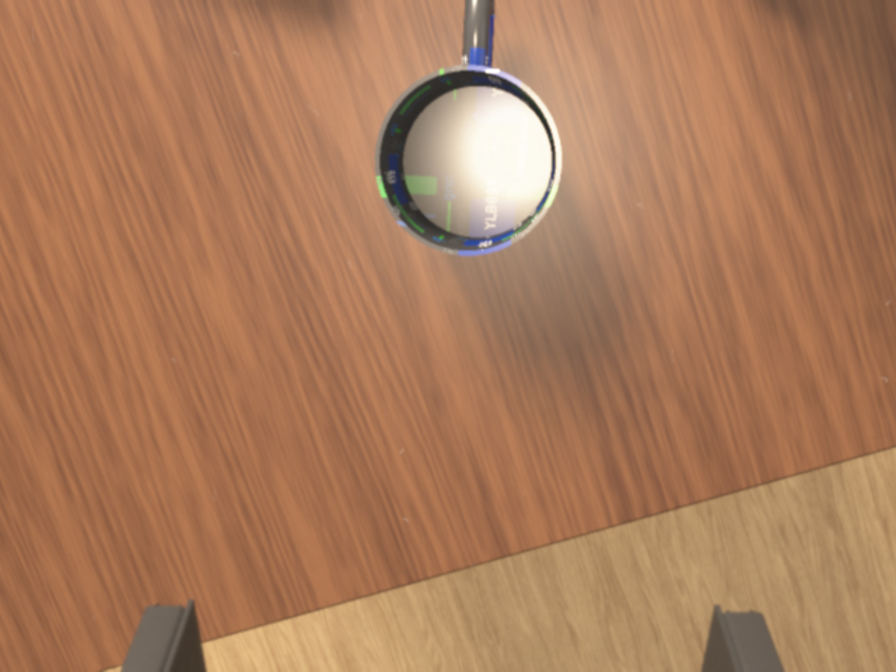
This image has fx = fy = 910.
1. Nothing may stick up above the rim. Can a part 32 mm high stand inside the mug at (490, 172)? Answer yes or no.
Yes.
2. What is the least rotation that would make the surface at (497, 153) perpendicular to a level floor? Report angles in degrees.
Roughly 90 degrees.
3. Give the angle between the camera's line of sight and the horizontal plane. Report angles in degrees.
Roughly 78 degrees.
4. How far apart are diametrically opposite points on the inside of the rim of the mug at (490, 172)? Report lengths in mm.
Roughly 67 mm.
